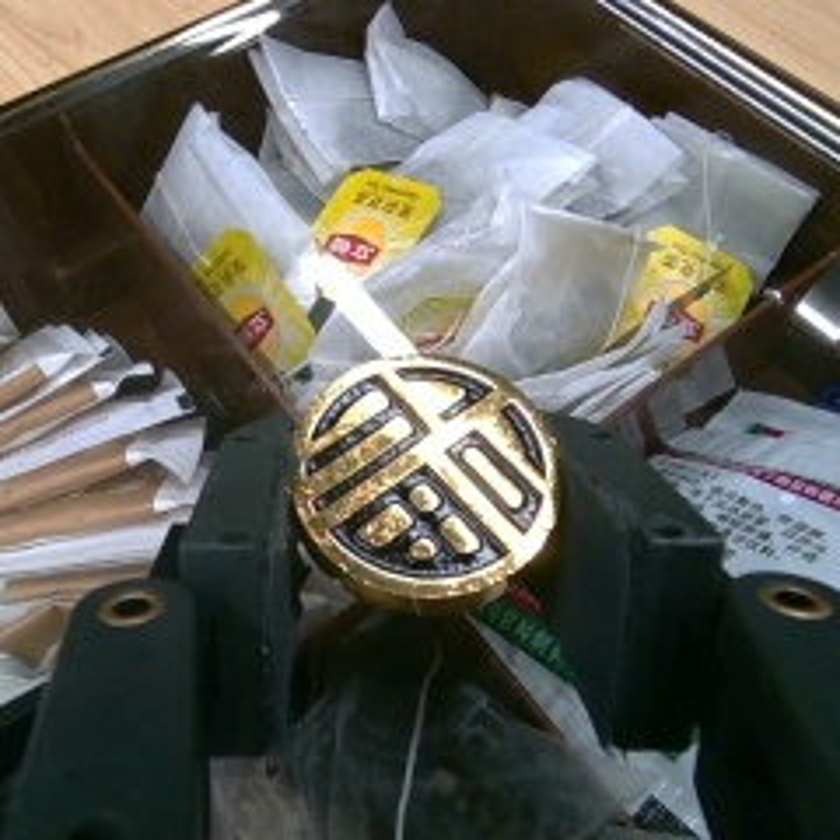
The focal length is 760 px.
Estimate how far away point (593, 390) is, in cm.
13.4
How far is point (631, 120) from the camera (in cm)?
17.1
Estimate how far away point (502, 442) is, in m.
0.09
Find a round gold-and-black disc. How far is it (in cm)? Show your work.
Position in the image: (425, 477)
Opposite edges: (295, 484), (554, 484)
Size in the image = 554 - 295 = 259 px
Real size ≈ 3.0 cm
Depth = focal length * real size / size in the image = 760 * 3.0 / 259 = 8.8 cm
